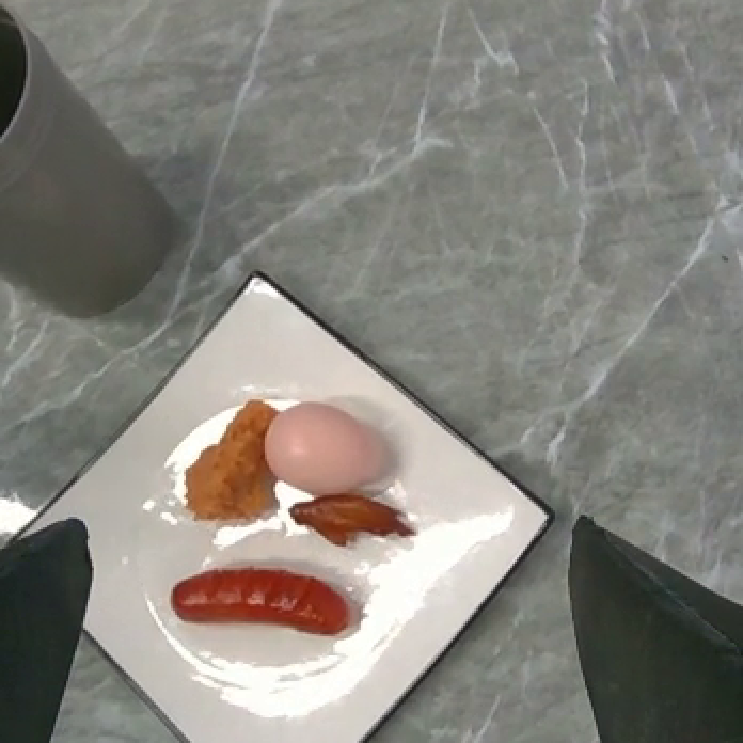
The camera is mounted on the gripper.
Q: how far are the fingertips from the white square plate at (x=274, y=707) in centimetres? Digits only. 30.7
Quick sanity check: is the red sausage closer than 60 cm to the end effector tips? (Y/N) Y
